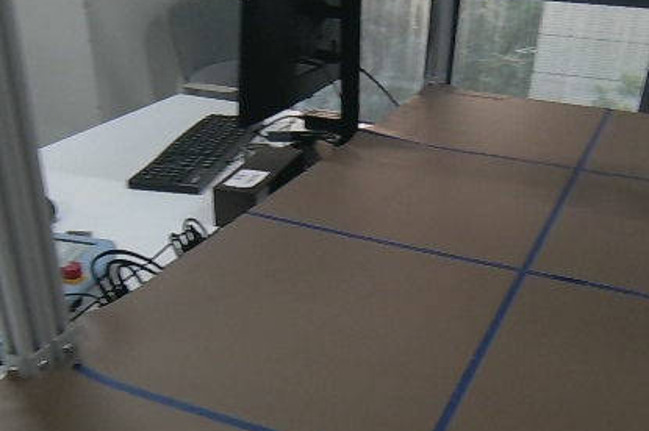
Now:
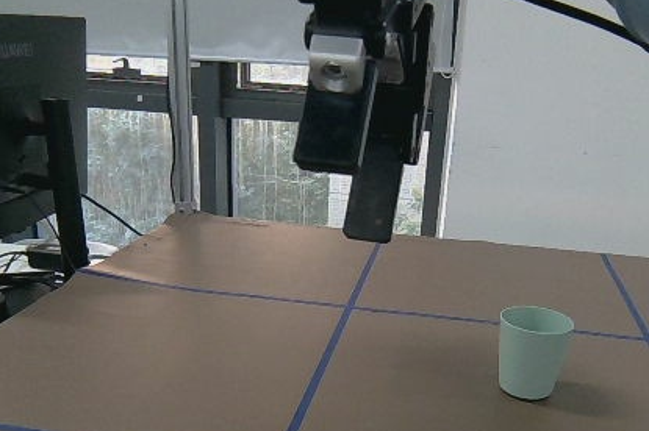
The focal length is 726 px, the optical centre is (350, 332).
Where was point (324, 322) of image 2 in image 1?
[557, 179]
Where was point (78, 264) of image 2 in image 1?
[353, 126]
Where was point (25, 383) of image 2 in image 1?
[341, 206]
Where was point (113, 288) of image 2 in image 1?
[387, 145]
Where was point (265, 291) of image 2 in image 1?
[506, 153]
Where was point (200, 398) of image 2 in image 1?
[465, 225]
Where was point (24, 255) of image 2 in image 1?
[300, 118]
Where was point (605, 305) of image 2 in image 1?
out of view
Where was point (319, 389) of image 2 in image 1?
[554, 226]
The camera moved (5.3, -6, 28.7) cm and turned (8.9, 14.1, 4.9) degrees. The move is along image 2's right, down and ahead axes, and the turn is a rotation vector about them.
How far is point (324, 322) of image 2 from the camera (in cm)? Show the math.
Match in image 1: (557, 179)
Lens distortion: small
Corrected for the turn = (557, 179) rotated by (-8.9, -14.1, -4.9) degrees = (362, 289)
Shift in x = 362 - 324 = 38 px
Pixels from centre = 362 - 350 = 12 px
Depth = (focal length * move right - pixels from centre * move ahead) / shift = (726 * 5.3 - 12 * 28.7) / 38 = (3847.8 - 344.4) / 38 = 3503.4 / 38 = 92.2 cm
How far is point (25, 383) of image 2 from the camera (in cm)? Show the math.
Match in image 1: (341, 206)
Lens distortion: small
Corrected for the turn = (341, 206) rotated by (-8.9, -14.1, -4.9) degrees = (153, 327)
Shift in x = 153 - 25 = 128 px
Pixels from centre = 153 - 350 = -197 px
Depth = (focal length * move right - pixels from centre * move ahead) / shift = (726 * 5.3 - (-197) * 28.7) / 128 = (3847.8 - (-5653.9)) / 128 = 9501.7 / 128 = 74.2 cm
